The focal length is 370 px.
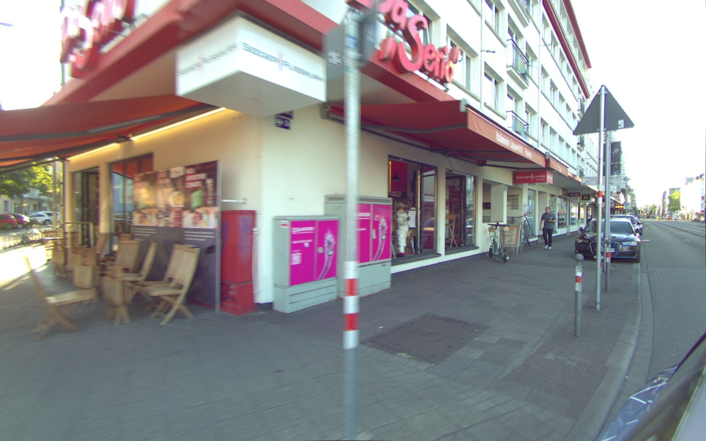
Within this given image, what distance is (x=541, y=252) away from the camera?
14197 mm

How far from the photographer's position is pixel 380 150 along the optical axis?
304 inches

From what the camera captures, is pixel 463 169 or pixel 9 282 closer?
pixel 9 282

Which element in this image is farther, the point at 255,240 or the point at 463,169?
the point at 463,169

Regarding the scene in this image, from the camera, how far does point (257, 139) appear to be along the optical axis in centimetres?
550

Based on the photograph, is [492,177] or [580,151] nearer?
[492,177]

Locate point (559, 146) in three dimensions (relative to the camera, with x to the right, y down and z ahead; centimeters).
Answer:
(1537, -490, 2650)

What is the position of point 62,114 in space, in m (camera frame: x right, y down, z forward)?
(-3.30, -1.14, 4.22)

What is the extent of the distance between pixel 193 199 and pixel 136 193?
2.25m

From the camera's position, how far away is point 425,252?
9.43m

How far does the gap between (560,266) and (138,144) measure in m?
11.3

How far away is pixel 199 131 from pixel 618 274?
33.6 ft

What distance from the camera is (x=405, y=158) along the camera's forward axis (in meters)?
8.69

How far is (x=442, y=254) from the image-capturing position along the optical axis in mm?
10086

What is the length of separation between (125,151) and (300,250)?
5.83 m

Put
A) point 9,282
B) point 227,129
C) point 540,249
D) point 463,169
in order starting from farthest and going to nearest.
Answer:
point 540,249, point 463,169, point 9,282, point 227,129

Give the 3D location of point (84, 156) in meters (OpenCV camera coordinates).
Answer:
(-7.64, -1.67, 10.57)

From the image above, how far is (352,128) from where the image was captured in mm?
2253

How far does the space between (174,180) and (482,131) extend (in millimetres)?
5005

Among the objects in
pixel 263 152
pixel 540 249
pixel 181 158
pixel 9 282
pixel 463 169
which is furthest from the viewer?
pixel 540 249

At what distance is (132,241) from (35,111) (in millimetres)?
3543

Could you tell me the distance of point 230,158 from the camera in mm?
5937

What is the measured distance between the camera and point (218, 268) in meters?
5.50
